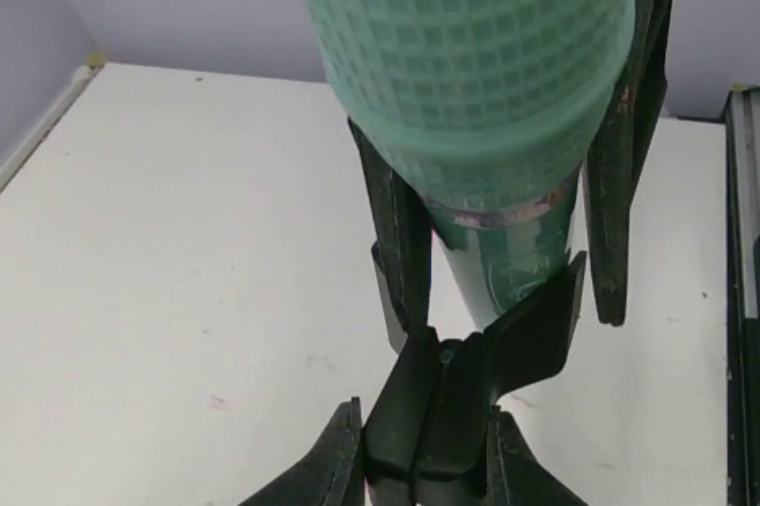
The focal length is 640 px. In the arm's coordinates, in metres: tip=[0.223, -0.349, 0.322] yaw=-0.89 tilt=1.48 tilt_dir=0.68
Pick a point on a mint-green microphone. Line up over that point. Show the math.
Mint-green microphone: at (474, 61)
Spot straight below the gripper: (434, 426)
Gap right in the image ≈ 0.013 m
Gap up in the image ≈ 0.005 m
Image right, in the arm's axes = (cos(yaw), sin(yaw)) = (cos(-0.89), sin(-0.89)) = (0.629, -0.777)
Image up, in the arm's axes = (-sin(yaw), cos(yaw)) = (0.777, 0.629)
Move = gap right × image right + gap up × image up = 0.013 × (0.629, -0.777) + 0.005 × (0.777, 0.629) = (0.012, -0.007) m
Target = tip + move = (0.223, -0.349) + (0.012, -0.007) = (0.235, -0.356) m
Distance to move = √(0.012² + (-0.007)²) = 0.014 m
Lined up before the move (within 0.02 m)? 0.014 < 0.02, so yes
